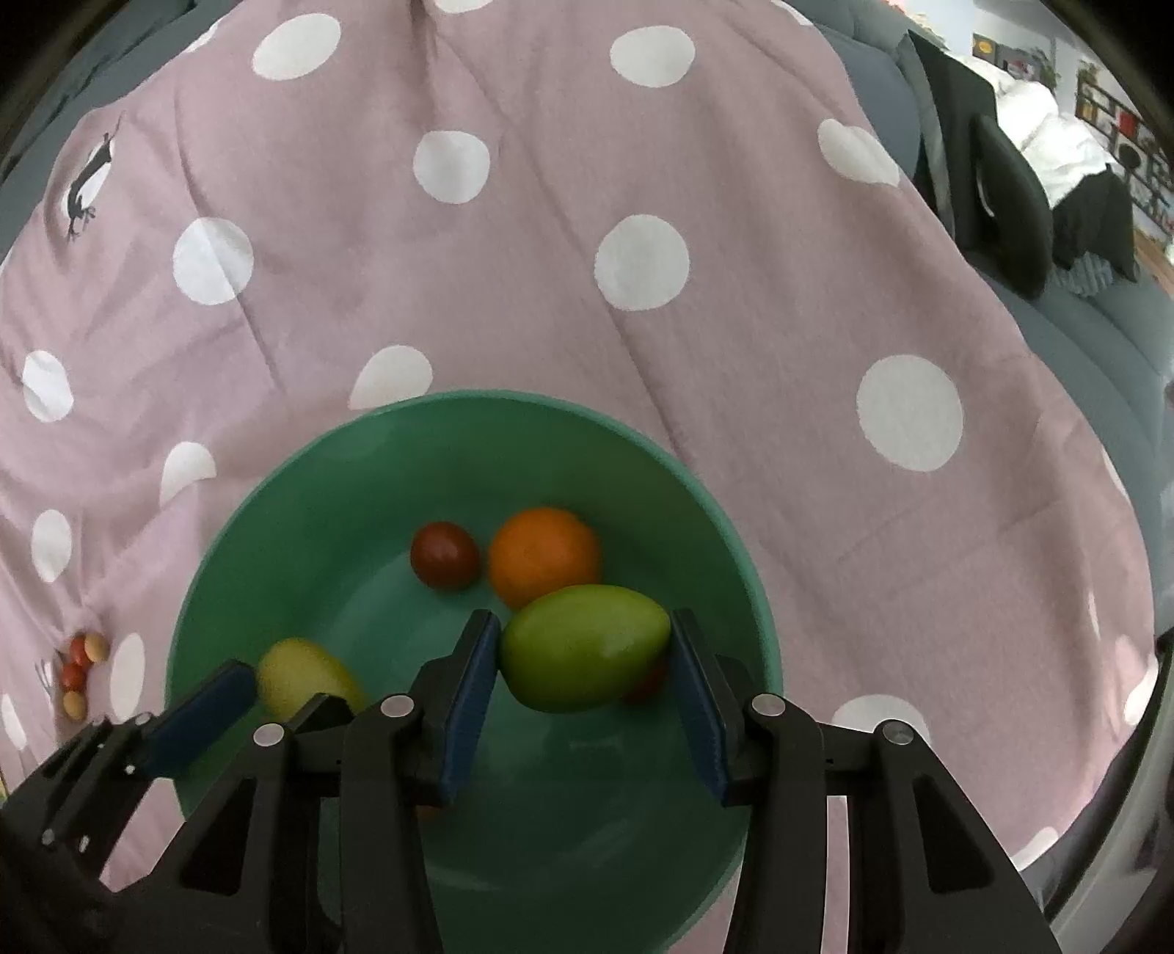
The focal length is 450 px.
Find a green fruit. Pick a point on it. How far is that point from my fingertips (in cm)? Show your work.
Where the fingertips would meet: pixel (588, 628), depth ≈ 12.9 cm
Green fruit: pixel (577, 647), depth ≈ 10.3 cm
Ahead = object depth − fingertip depth = 10.3 − 12.9 = -2.6 cm
Right of the fingertips ≈ -0.3 cm
Down from the fingertips ≈ -0.2 cm
Straight-line distance = √(ahead² + right² + down²) = √((-2.6)² + (-0.3)² + (-0.2)²) = 2.6 cm
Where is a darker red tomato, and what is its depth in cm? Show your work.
Position in the image: (446, 558)
Edge pixels: (445, 522), (445, 589)
Span in pixels = 589 − 522 = 67 px
Physical span ≈ 3.0 cm
Distance = focal length × physical span ÷ span in pixels = 450 × 3.0 ÷ 67 = 20.1 cm
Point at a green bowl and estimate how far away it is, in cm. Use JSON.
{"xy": [585, 836], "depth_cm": 13.5}
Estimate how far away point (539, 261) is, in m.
0.290
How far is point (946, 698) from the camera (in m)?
0.159
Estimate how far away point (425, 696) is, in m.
0.082
